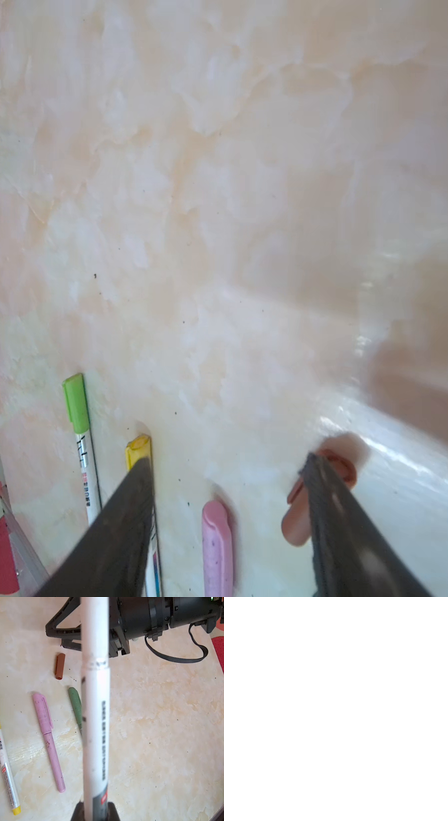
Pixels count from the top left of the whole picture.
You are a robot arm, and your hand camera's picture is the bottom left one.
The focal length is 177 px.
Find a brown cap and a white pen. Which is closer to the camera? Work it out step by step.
Brown cap: pixel (60, 666), depth ≈ 29.8 cm
White pen: pixel (95, 718), depth ≈ 6.1 cm
Depths: 6.1 < 29.8
Closer to the camera: white pen
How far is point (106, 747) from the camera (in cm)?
6.5
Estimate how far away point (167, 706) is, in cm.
42.3
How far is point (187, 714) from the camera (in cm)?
45.6
